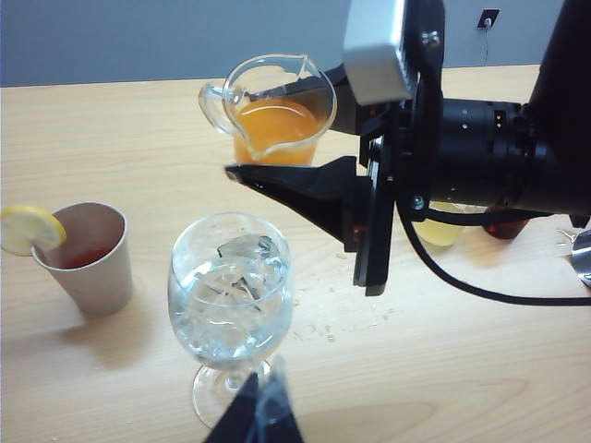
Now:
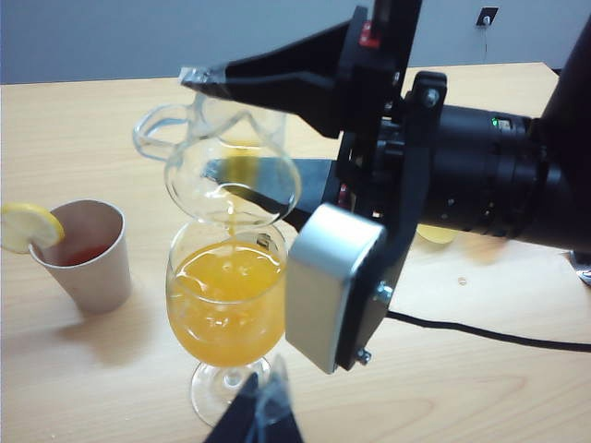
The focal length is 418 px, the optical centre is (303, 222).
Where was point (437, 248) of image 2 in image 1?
[440, 250]
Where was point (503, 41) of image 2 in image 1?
[504, 43]
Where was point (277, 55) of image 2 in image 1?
moved
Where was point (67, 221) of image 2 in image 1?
[70, 224]
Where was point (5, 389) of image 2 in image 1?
[6, 392]
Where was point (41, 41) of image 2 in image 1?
[42, 42]
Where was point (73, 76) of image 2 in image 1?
[74, 77]
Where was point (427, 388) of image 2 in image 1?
[428, 391]
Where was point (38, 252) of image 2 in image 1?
[40, 254]
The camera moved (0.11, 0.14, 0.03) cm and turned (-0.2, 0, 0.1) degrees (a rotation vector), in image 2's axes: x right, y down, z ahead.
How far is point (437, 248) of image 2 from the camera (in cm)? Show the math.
Same point in image 1: (440, 250)
Lens distortion: small
Corrected for the turn = (440, 250) rotated by (0.2, 0, -0.1) degrees = (440, 248)
Disparity in x = 440 - 437 = 3 px, too small to triangulate
Depth by eye ≈ 51.3 cm
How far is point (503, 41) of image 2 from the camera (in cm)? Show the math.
Same point in image 1: (504, 43)
Lens distortion: small
Corrected for the turn = (504, 43) rotated by (0.2, 0, -0.1) degrees = (504, 41)
Disparity in x = 504 - 503 = 1 px, too small to triangulate
Depth by eye ≈ 224.8 cm
